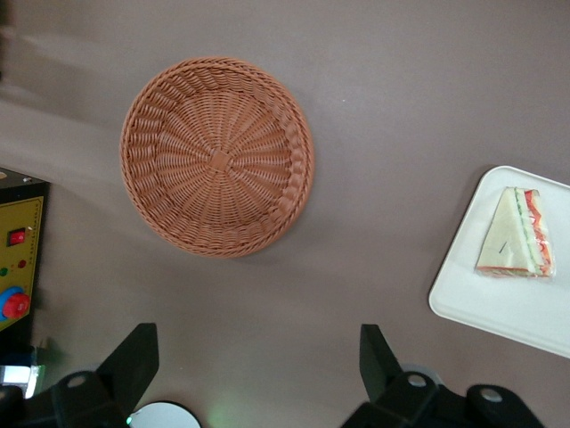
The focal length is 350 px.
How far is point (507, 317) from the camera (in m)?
0.581
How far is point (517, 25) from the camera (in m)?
0.490
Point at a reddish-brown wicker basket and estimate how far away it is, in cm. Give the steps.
Pixel: (218, 158)
Opposite edges: (209, 255), (224, 58)
Size in pixels = √((224 - 209)² + (255 - 58)²) = 198 px
True size ≈ 28.9 cm
Distance from the camera = focal length · true size / size in pixels = 350 · 28.9 / 198 = 51.1 cm
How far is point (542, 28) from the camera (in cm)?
48.9
